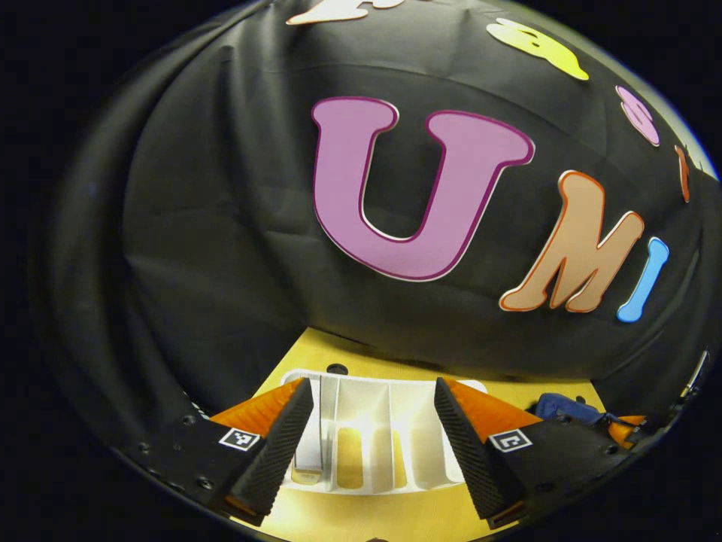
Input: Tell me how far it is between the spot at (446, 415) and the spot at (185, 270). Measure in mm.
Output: 474 mm
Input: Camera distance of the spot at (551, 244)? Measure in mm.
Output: 279 mm
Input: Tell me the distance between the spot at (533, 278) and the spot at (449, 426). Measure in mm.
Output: 335 mm
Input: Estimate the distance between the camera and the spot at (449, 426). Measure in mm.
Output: 94 mm
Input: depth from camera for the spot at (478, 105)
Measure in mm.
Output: 234 mm
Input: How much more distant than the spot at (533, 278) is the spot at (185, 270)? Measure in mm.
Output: 52 mm
